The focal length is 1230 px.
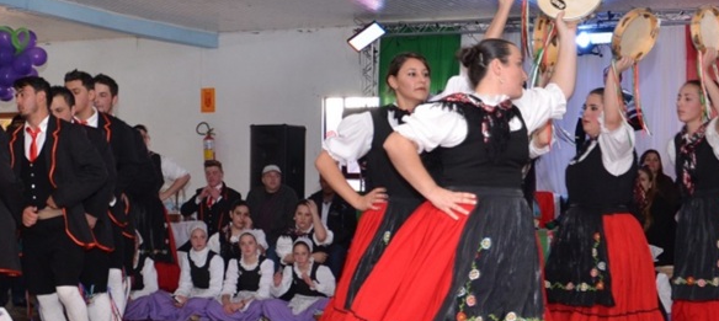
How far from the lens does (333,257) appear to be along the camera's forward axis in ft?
31.8

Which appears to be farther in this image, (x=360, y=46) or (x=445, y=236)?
(x=360, y=46)

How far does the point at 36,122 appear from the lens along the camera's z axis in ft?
20.0

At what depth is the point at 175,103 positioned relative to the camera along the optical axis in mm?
15903

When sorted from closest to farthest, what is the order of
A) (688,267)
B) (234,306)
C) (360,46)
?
(688,267) → (234,306) → (360,46)

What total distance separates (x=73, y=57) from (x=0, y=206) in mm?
11292

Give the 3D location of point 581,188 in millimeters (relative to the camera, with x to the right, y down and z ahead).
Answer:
(1018, 130, 5650)

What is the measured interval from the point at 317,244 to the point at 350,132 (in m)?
4.74

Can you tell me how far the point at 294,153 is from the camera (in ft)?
46.8

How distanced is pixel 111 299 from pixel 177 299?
2.52 metres

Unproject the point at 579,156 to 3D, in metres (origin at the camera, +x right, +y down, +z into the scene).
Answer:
(1.01, -0.02, 5.68)

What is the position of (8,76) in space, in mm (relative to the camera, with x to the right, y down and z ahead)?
(-3197, -762, 11125)

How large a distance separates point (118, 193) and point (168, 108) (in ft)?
30.1

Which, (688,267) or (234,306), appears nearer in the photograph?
(688,267)

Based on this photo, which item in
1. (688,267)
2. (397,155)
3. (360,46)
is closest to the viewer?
(397,155)

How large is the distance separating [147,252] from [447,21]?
6.53 m

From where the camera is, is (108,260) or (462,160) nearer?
(462,160)

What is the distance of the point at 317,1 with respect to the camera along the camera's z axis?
1302 cm

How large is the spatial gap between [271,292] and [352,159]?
4.73m

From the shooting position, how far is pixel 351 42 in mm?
13826

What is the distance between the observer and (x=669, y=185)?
9724 mm

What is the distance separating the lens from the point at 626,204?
18.7 ft

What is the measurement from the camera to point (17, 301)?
10333 mm
